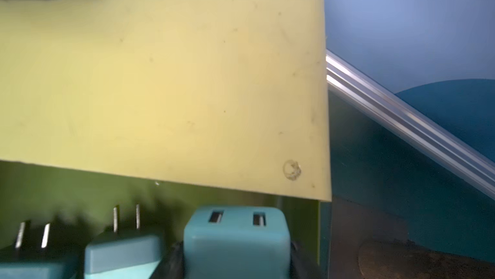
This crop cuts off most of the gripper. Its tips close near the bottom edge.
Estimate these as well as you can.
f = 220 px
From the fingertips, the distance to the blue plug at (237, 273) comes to 1.5 centimeters.
